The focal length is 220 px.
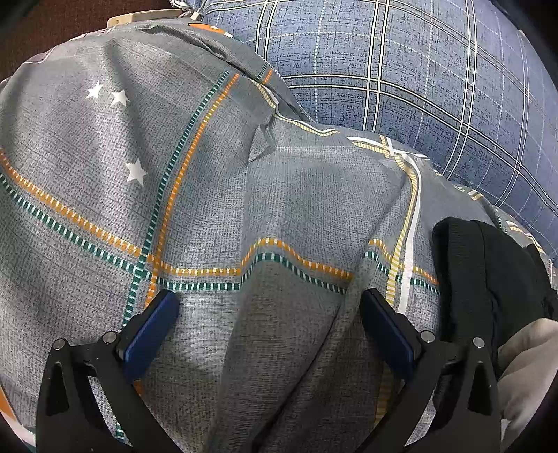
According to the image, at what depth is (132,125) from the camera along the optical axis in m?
0.102

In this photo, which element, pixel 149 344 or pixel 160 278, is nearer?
pixel 149 344

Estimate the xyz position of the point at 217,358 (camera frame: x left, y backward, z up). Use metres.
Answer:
(0.031, -0.096, -0.066)

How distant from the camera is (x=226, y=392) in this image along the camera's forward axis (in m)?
0.077

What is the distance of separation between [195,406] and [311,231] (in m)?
0.120

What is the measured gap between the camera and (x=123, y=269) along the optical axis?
98mm

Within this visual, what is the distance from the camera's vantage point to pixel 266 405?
0.236ft

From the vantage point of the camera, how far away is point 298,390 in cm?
8.3

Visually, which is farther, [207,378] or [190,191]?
[190,191]

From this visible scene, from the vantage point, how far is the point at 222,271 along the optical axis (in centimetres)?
12.2

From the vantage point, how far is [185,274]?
119 mm

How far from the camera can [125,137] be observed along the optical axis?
0.098m

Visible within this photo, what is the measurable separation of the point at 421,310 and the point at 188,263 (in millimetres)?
143

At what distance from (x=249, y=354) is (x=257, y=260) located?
0.047 metres

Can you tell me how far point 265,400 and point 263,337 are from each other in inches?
1.21

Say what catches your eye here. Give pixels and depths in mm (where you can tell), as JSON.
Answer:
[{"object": "pants", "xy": [488, 278]}, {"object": "grey bedsheet", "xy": [209, 195], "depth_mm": 142}]

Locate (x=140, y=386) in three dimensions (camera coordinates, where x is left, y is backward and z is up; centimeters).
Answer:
(7.2, -7.4, -8.0)
